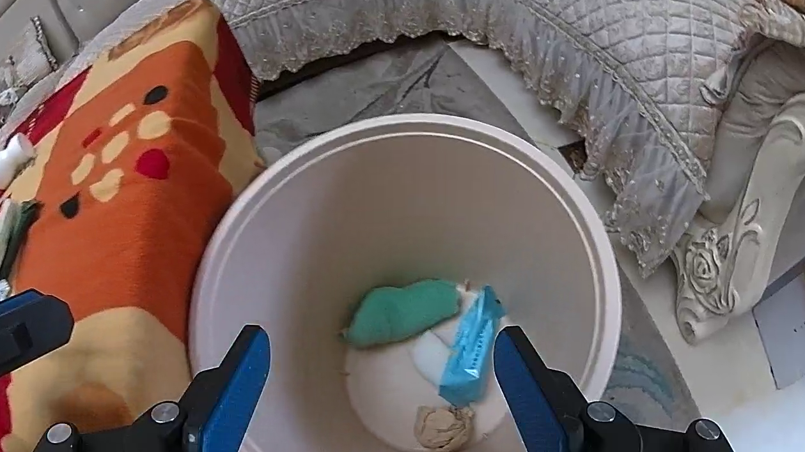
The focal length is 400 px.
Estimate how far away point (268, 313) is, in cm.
31.4
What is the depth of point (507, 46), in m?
0.82
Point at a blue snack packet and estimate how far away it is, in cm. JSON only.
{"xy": [472, 348], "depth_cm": 39.0}
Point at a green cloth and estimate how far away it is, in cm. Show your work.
Pixel: (405, 313)
Edge pixels: (349, 322), (461, 302)
Apparent size = sqrt((461 - 349)^2 + (322 - 302)^2) = 114 px
True size ≈ 12.9 cm
Depth = focal length * true size / apparent size = 400 * 12.9 / 114 = 45.3 cm
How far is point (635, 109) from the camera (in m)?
0.43
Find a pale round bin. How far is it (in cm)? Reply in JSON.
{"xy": [219, 265], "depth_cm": 25.7}
